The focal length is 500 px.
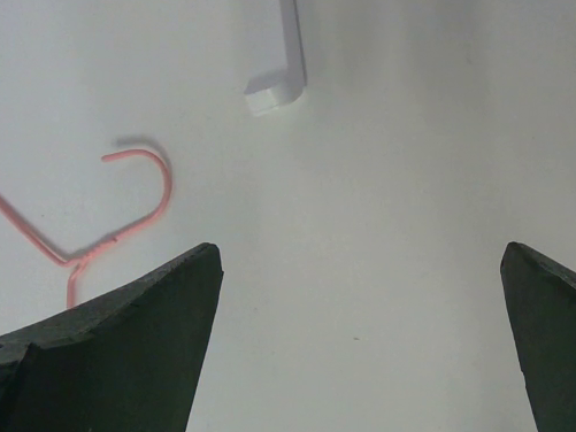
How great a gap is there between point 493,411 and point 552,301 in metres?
0.160

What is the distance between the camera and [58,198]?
397 millimetres

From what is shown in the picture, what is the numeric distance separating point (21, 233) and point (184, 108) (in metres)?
0.168

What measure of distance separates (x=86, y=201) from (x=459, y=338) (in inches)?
10.93

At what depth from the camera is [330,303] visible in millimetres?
283

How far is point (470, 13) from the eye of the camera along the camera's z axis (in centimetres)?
26.0

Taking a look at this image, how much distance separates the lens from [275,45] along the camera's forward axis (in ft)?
0.979

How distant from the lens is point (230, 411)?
30.6 centimetres

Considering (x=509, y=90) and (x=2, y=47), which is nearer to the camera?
(x=509, y=90)

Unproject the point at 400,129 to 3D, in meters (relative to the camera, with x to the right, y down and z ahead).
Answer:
(0.064, -0.049, 0.273)

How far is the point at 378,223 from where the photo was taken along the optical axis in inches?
10.77

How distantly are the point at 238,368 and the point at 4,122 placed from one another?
0.292 metres

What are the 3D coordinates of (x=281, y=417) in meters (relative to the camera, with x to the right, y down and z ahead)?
(-0.003, 0.115, 0.290)

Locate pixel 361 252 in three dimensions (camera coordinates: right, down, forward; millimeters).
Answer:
(42, 20, 277)

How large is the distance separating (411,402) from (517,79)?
17.9 centimetres

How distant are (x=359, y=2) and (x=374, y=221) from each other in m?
0.135

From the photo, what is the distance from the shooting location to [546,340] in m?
0.106

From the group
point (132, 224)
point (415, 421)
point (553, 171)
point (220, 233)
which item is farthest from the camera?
point (132, 224)

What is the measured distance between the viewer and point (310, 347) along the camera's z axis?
0.285m

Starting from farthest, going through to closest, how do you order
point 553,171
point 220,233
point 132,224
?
1. point 132,224
2. point 220,233
3. point 553,171

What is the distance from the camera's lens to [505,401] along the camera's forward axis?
0.233 metres

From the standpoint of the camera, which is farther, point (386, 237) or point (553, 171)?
point (386, 237)

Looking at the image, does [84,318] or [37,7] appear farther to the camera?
[37,7]
